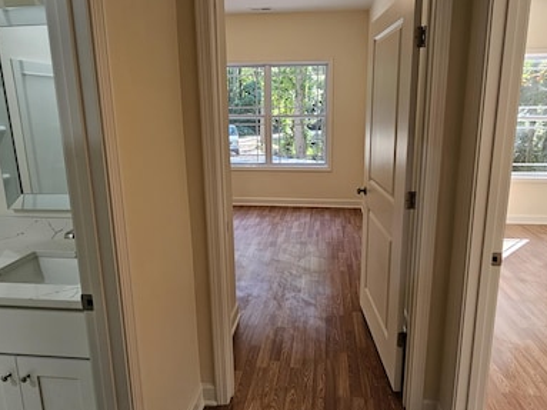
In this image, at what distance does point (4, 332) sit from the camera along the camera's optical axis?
1.39 metres

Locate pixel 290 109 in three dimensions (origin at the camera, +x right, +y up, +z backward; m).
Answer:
(0.27, 1.44, -5.29)

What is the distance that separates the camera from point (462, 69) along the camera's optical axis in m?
1.44

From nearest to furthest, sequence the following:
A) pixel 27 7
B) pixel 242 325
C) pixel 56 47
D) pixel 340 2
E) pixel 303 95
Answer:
pixel 56 47
pixel 27 7
pixel 242 325
pixel 340 2
pixel 303 95

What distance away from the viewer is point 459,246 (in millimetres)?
1550

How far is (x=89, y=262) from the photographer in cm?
119

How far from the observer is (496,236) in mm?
1425

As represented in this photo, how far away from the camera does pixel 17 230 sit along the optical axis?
192 centimetres

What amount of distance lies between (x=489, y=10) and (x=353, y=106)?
3.91 metres

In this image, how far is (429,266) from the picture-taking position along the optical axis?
5.50 ft

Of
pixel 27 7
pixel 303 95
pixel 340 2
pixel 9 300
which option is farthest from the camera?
pixel 303 95

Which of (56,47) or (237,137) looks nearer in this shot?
(56,47)

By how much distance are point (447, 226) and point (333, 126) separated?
3.75 m

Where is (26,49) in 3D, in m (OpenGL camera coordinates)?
(-1.16, 0.74, -1.72)

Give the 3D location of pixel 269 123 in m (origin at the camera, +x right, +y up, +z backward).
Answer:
(-0.05, 1.24, -5.39)

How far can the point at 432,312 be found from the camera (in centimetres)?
175

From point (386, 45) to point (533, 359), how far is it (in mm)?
2123

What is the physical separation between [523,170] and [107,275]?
5171 mm

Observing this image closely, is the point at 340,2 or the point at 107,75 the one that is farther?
the point at 340,2

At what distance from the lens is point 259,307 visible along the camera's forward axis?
9.67 ft

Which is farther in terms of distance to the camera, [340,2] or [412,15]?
[340,2]

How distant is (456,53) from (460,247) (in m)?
0.81

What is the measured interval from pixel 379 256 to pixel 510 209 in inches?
134
